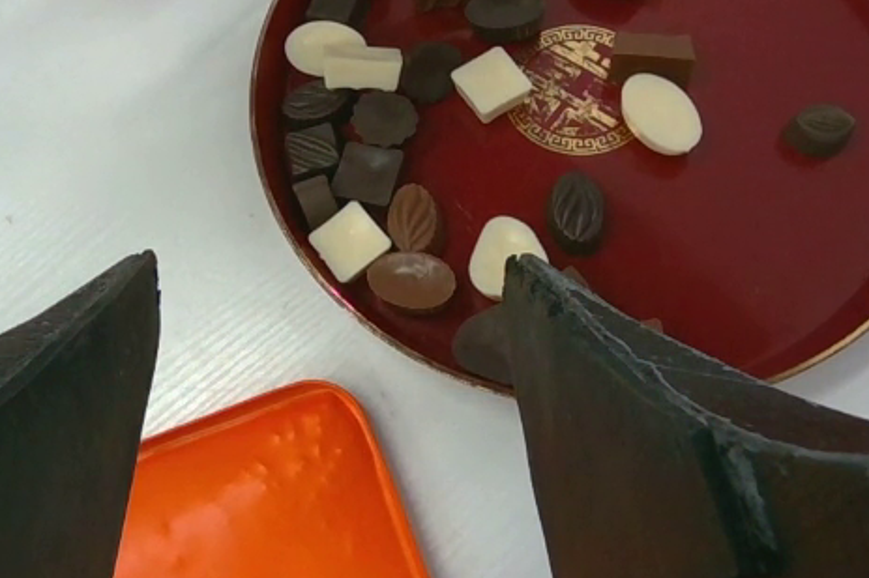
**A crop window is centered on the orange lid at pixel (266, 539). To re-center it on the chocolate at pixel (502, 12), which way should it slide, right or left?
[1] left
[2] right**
2

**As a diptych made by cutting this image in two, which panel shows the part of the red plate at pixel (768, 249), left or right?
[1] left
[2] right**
2

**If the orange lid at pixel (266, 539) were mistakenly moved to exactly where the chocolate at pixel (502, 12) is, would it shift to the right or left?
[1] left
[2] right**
2

